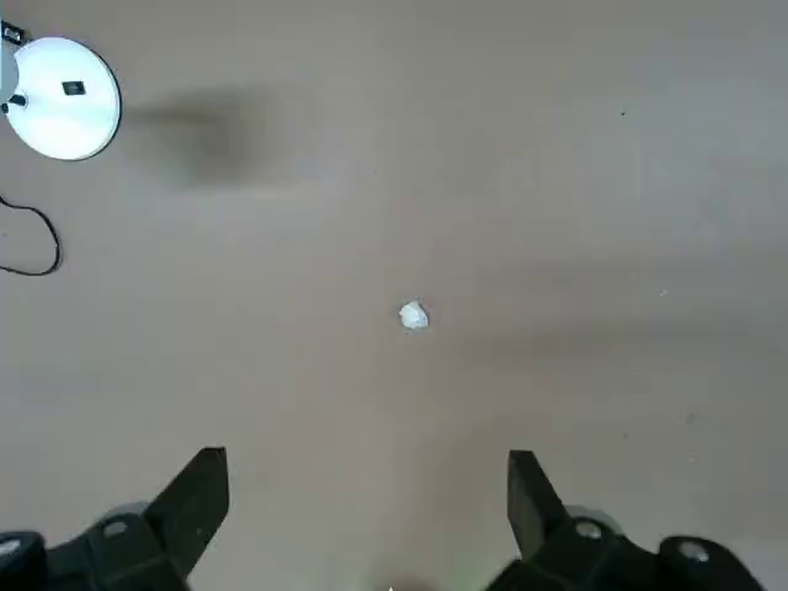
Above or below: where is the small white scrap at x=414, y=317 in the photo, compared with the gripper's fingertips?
above
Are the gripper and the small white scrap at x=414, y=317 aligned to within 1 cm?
no
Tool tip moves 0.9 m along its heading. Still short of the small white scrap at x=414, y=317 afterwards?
no
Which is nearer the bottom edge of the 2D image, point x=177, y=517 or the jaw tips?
point x=177, y=517
